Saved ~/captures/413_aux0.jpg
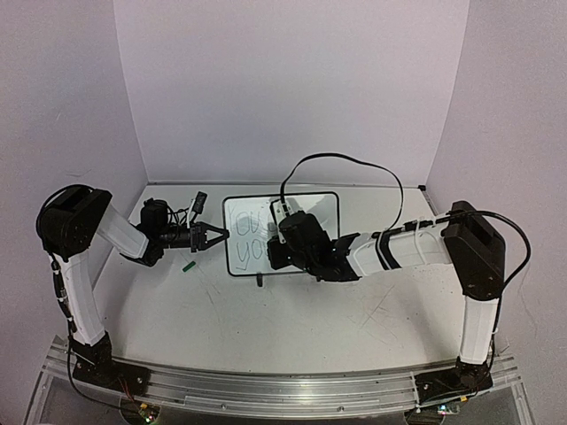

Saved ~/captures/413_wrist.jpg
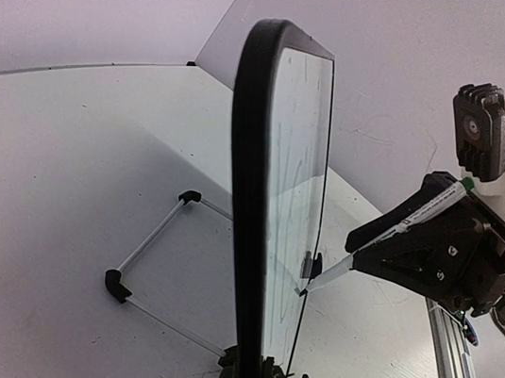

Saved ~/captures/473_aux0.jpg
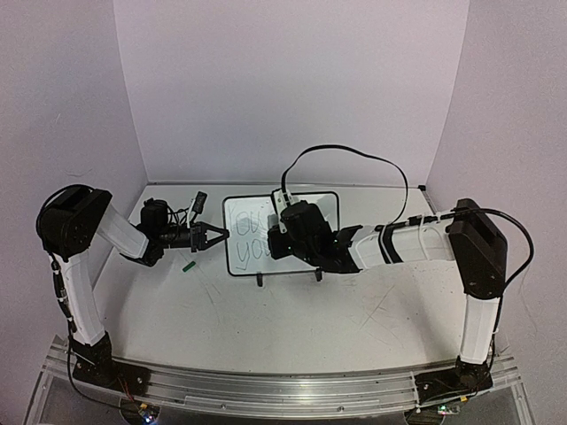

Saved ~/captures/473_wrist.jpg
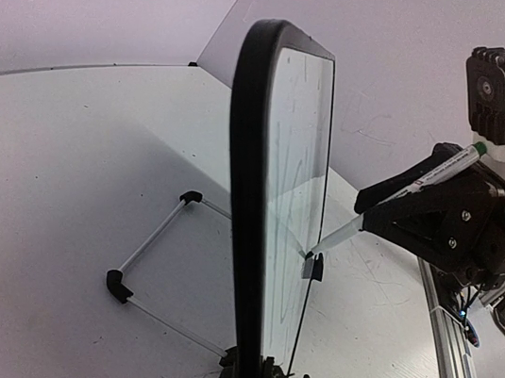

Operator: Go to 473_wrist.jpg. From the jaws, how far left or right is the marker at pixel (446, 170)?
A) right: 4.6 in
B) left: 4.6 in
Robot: A) right: 4.6 in
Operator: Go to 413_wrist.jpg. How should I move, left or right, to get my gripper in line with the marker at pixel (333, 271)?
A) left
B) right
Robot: B) right
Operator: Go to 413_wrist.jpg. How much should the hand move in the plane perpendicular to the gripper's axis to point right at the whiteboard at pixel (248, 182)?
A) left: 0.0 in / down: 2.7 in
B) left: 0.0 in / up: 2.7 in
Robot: B) left: 0.0 in / up: 2.7 in
